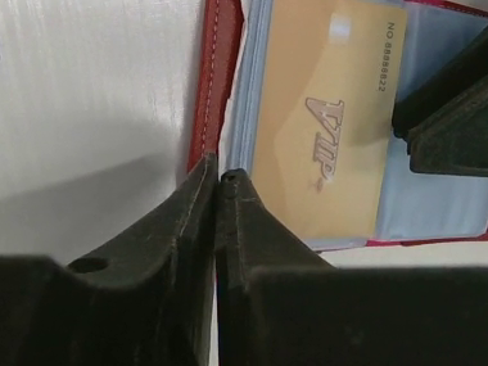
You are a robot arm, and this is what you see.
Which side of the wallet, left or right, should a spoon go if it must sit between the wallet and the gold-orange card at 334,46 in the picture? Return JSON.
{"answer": "left"}

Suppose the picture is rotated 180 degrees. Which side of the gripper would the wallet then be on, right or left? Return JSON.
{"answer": "left"}

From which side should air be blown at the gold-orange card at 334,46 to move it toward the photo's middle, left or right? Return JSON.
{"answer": "right"}

